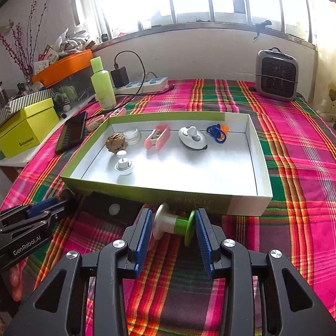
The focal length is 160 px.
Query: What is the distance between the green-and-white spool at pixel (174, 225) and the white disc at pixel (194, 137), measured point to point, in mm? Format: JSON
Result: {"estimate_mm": 130}
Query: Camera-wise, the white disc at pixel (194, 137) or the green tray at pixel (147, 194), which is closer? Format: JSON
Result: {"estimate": "green tray"}
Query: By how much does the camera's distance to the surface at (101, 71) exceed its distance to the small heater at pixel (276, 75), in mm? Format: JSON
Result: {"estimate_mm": 60}
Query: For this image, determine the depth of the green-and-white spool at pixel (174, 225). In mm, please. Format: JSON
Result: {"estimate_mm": 119}
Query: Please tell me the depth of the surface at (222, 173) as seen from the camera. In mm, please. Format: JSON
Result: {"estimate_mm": 182}
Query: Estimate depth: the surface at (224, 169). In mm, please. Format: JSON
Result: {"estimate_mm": 186}
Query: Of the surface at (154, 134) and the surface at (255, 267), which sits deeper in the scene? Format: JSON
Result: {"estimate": "surface at (154, 134)"}
